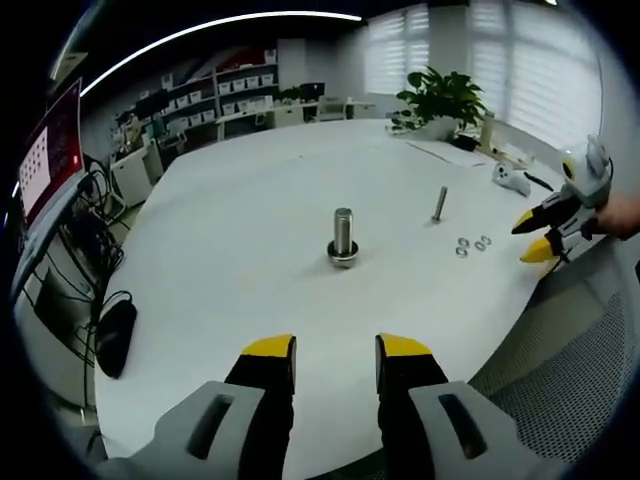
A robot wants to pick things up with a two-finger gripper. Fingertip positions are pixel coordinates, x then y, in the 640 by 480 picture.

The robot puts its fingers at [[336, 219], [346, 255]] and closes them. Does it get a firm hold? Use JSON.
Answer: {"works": true}

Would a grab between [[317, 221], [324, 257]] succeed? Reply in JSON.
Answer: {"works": false, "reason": "slips"}

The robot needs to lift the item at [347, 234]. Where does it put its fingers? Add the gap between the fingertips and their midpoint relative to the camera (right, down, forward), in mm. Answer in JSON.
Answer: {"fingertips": [[327, 238], [357, 233]], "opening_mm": 34, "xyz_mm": [12, -8, 232]}

